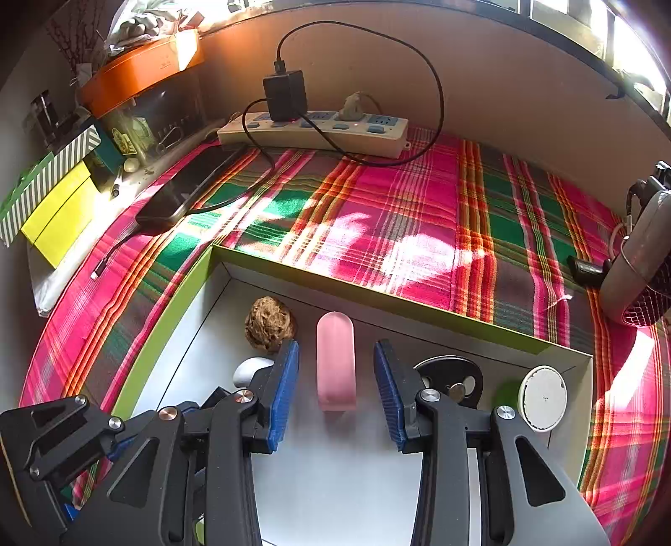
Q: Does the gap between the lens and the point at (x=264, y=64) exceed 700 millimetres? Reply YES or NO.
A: NO.
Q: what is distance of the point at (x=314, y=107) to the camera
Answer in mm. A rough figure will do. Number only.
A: 348
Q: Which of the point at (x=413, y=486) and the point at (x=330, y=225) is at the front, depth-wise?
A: point at (x=413, y=486)
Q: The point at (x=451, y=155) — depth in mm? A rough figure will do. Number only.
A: 263
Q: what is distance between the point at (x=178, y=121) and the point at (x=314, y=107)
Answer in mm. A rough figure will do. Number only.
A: 254
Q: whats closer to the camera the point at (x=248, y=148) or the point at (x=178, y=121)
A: point at (x=248, y=148)
